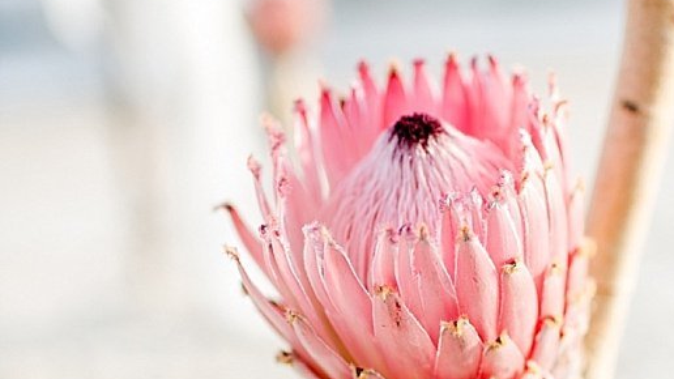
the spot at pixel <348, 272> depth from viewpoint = 34.4 centimeters
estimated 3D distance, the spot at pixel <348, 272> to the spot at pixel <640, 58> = 7.9 centimeters
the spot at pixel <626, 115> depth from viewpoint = 36.8 centimeters
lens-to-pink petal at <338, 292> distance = 34.5 centimeters
